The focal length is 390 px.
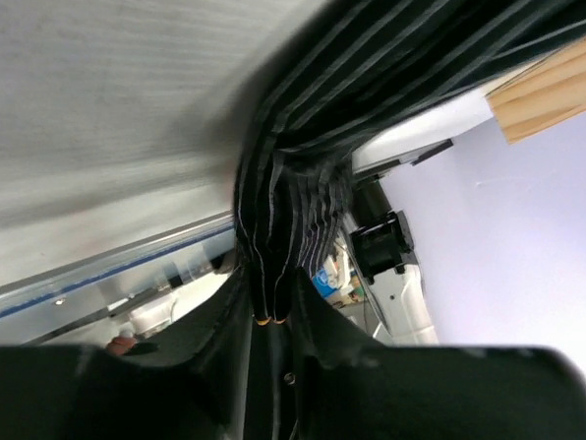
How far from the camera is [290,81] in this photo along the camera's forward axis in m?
0.097

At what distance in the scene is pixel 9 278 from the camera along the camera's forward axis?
17.4 cm

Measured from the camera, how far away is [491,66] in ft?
0.342

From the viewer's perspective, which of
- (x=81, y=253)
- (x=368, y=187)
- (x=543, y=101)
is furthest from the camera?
(x=368, y=187)

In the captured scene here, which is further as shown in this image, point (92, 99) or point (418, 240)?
point (418, 240)

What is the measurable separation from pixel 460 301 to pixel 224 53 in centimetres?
90.0

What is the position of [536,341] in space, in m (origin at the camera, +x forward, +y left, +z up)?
(0.781, -0.495, -0.246)

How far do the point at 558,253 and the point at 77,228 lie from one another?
81.9 centimetres

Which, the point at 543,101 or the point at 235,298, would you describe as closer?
the point at 235,298

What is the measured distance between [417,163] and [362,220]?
356 millimetres

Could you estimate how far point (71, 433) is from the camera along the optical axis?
1.24 inches

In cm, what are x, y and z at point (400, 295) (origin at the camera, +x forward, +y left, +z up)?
(51.3, -14.3, -10.0)

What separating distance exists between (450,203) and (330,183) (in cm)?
74.3

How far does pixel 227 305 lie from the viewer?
0.100 m

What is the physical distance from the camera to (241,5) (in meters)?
0.067

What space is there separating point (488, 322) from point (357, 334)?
880 millimetres

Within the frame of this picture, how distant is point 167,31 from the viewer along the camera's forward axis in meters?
0.064

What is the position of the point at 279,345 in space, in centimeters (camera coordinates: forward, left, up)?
(16.9, 0.6, -5.5)

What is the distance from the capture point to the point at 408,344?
0.507 m

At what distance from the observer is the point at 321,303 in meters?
0.101

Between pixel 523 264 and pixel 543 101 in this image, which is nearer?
pixel 543 101

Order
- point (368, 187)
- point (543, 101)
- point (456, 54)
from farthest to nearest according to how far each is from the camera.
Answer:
point (368, 187)
point (543, 101)
point (456, 54)

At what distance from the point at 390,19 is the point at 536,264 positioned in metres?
0.819
